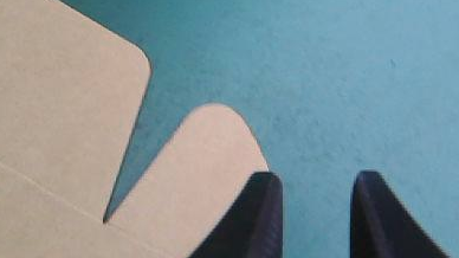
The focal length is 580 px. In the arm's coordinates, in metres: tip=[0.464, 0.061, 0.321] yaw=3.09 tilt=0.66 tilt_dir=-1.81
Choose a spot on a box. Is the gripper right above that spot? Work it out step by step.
Box: pixel (26, 194)
Spot straight below the gripper: (248, 222)
Offset right in the image ≈ -0.128 m
Offset up in the image ≈ 0.013 m
Image right, in the arm's axes = (cos(yaw), sin(yaw)) = (cos(3.09), sin(3.09)) = (-0.999, 0.052)
Image up, in the arm's axes = (-sin(yaw), cos(yaw)) = (-0.052, -0.999)
Move = offset right × image right + offset up × image up = -0.128 × (-0.999, 0.052) + 0.013 × (-0.052, -0.999) = (0.127, -0.020) m
Target = tip + move = (0.464, 0.061) + (0.127, -0.020) = (0.591, 0.041) m
Length of the move = √(0.127² + (-0.020)²) = 0.129 m
Lined up (within 0.02 m)? 0.129 ≥ 0.02, so no
